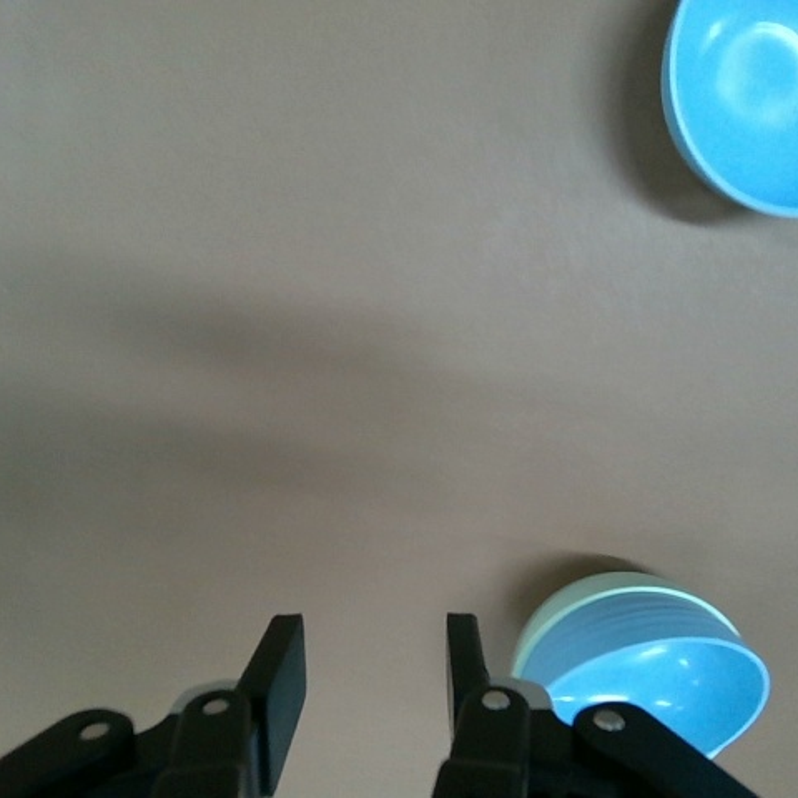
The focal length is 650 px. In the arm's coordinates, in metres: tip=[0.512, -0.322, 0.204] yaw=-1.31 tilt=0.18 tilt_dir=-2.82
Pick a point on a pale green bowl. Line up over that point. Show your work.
Pale green bowl: pixel (569, 614)
Spot straight below the gripper: (393, 417)
Error right in the image ≈ 0.092 m
Error up in the image ≈ -0.097 m
Image right, in the arm's axes = (cos(yaw), sin(yaw)) = (cos(-1.31), sin(-1.31)) = (0.258, -0.966)
Image up, in the arm's axes = (-sin(yaw), cos(yaw)) = (0.966, 0.258)
Move = error right × image right + error up × image up = 0.092 × (0.258, -0.966) + (-0.097) × (0.966, 0.258) = (-0.070, -0.114) m
Target = tip + move = (0.512, -0.322) + (-0.070, -0.114) = (0.442, -0.436) m
Length of the move = √((-0.070)² + (-0.114)²) = 0.134 m
Lined up already (within 0.02 m)? 0.134 ≥ 0.02, so no
